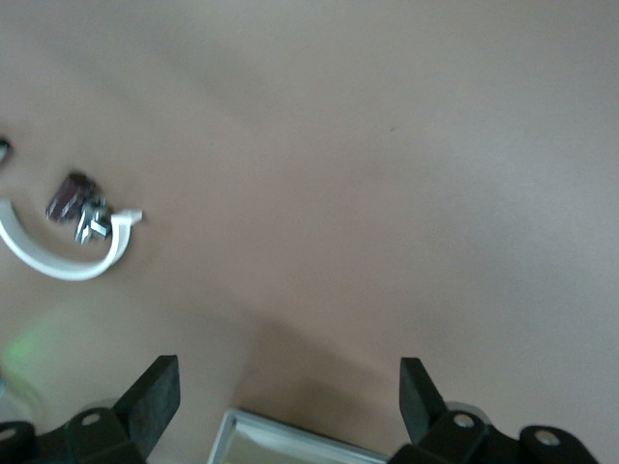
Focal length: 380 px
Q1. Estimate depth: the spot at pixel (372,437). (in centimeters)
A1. 57.3cm

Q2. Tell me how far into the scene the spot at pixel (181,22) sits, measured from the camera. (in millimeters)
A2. 362mm

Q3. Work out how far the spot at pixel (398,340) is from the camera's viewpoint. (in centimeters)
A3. 49.3cm

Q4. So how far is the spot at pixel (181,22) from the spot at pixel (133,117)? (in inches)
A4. 4.4in

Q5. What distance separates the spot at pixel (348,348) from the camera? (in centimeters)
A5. 50.6cm

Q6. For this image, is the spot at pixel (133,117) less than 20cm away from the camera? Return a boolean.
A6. False

